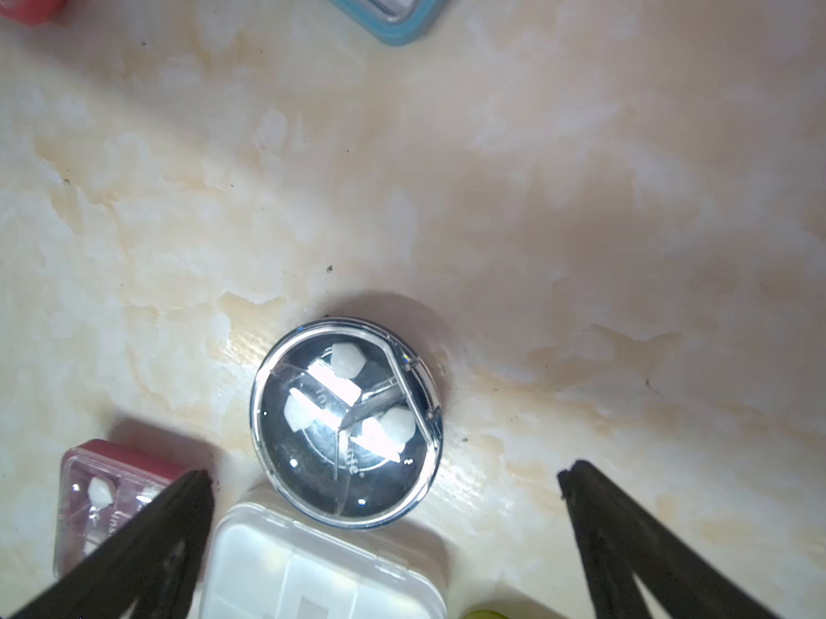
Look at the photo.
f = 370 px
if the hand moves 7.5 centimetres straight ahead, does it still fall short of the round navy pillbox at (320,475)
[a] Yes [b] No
b
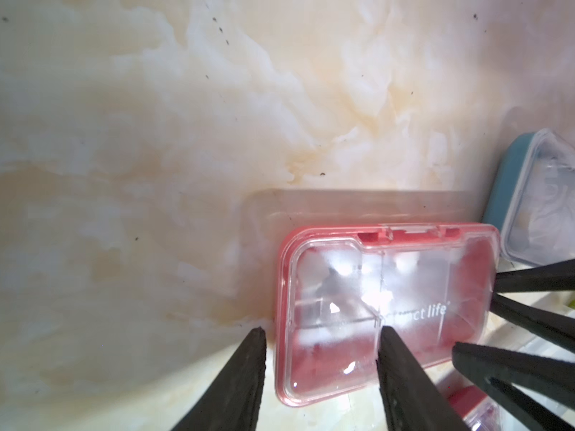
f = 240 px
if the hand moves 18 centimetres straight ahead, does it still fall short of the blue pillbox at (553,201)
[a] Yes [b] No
b
